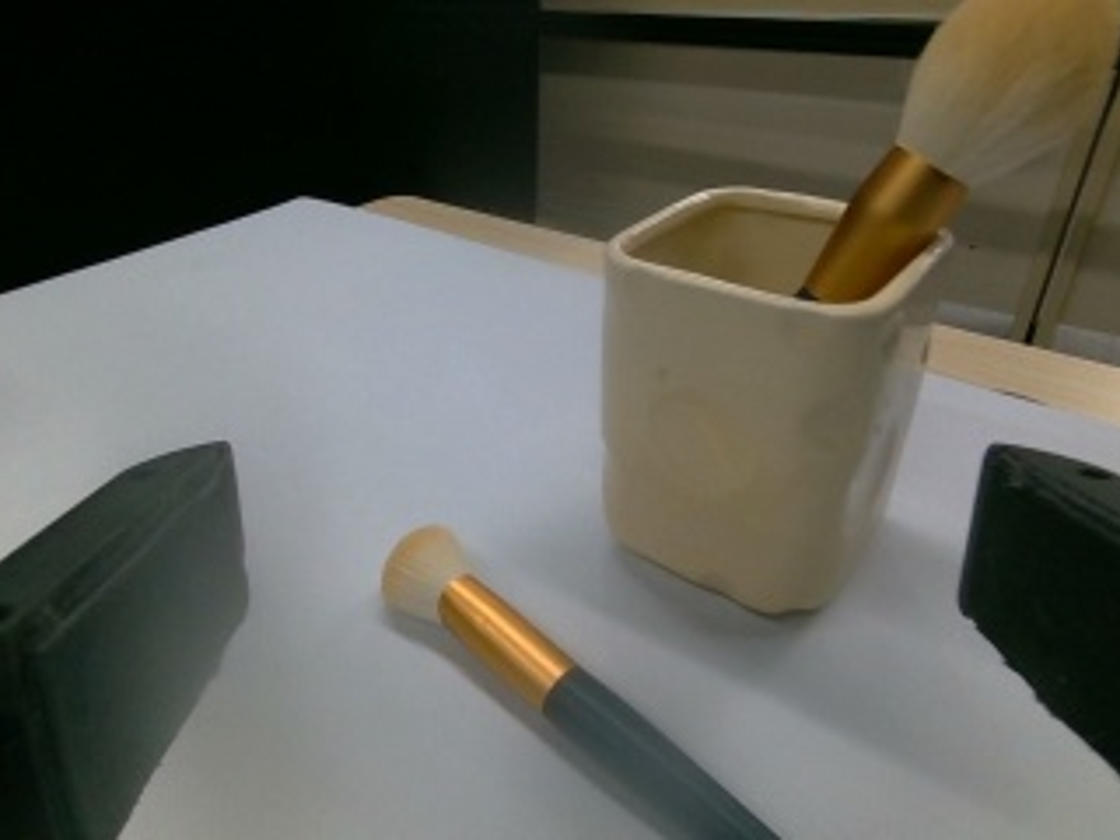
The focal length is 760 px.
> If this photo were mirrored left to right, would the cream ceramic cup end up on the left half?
yes
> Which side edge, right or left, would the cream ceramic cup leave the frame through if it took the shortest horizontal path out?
right
